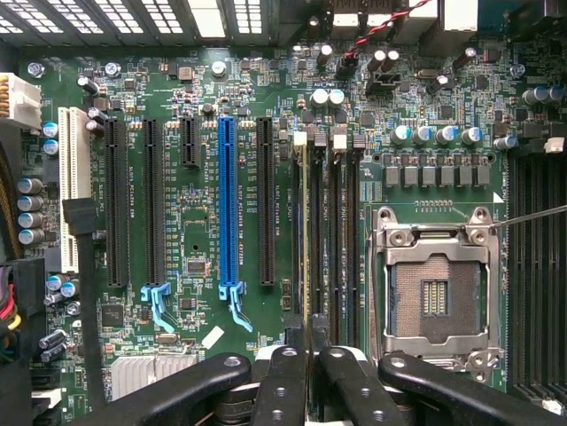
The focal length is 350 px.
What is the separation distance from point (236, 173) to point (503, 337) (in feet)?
0.598

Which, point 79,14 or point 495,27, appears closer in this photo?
point 79,14

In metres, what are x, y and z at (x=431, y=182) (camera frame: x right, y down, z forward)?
(0.083, -0.020, 0.195)

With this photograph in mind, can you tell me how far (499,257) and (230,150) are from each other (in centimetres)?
16.7

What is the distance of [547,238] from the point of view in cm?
20.2

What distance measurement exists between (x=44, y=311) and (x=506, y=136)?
0.281 metres

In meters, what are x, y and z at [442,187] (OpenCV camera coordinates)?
(0.092, -0.017, 0.200)

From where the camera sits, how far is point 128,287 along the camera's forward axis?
19.6cm

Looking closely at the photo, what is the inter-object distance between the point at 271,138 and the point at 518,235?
154mm

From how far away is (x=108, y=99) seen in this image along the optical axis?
194mm

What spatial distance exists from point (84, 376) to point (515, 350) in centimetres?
24.9

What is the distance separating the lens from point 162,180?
0.194 m

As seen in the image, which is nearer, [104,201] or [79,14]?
[79,14]

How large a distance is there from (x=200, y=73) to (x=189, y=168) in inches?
2.12

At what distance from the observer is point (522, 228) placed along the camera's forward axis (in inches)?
7.92

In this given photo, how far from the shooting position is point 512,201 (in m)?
0.200

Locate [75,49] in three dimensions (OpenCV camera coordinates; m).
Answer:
(-0.116, -0.094, 0.193)

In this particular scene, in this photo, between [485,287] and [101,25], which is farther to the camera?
[485,287]

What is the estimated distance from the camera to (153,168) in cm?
19.2

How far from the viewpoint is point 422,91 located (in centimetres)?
20.0

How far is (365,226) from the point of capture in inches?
7.85
